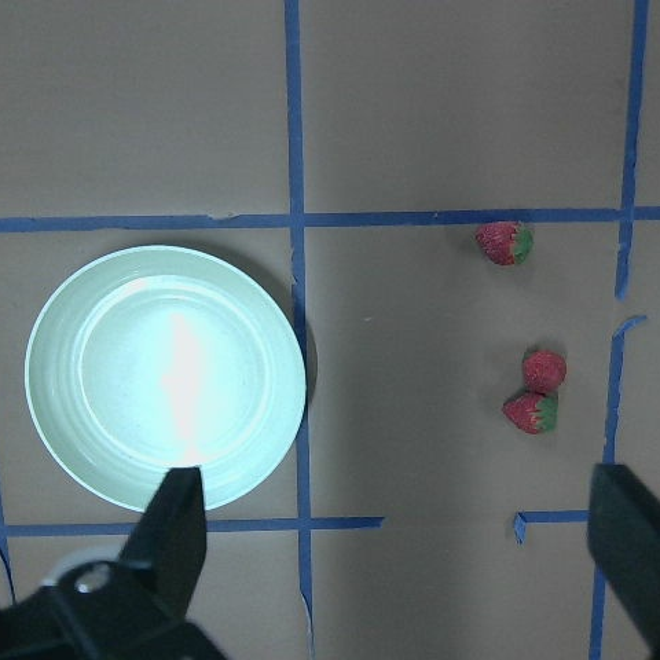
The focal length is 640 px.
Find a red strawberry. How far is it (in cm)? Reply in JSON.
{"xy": [505, 241], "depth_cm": 43.4}
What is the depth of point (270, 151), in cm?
45.0
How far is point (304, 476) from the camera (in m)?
0.499
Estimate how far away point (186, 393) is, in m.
0.478
